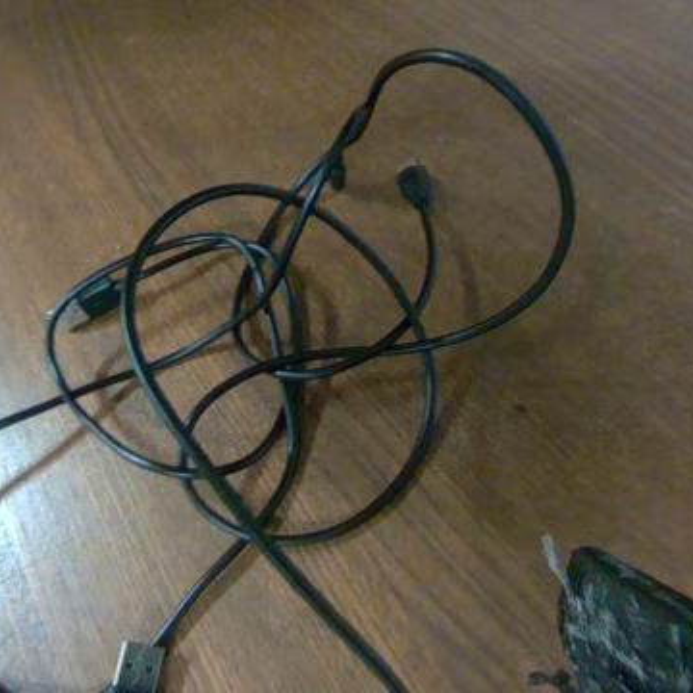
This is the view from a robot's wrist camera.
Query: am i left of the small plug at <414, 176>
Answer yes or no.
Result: yes
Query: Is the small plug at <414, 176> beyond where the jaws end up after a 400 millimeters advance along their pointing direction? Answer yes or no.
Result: no
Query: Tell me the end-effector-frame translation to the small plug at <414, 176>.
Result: 62 millimeters to the right / 26 millimeters up / 199 millimeters forward
